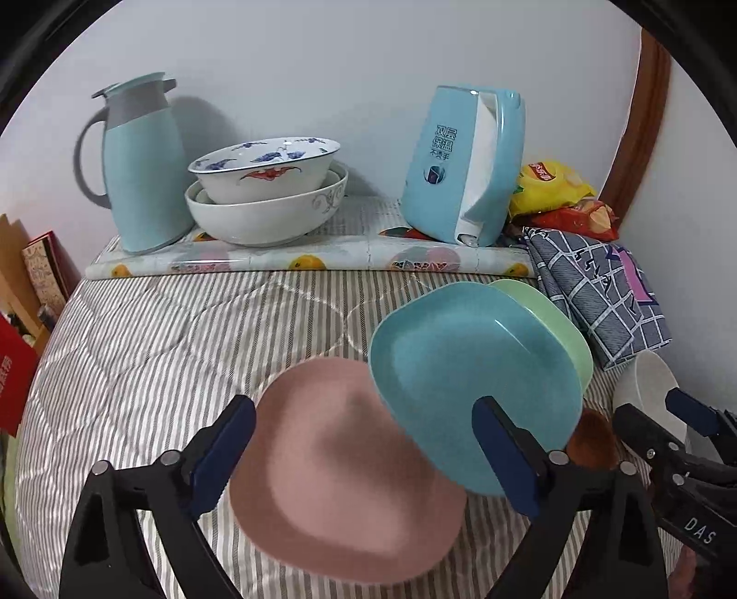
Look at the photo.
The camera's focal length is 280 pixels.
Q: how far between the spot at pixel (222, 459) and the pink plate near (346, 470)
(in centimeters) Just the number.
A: 11.1
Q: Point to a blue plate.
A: (475, 383)
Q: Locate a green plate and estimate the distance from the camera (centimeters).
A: (558, 318), 24.8 cm
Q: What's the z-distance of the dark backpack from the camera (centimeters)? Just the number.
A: no dark backpack in this image
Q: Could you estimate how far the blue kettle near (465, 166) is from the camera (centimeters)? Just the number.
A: 25.8
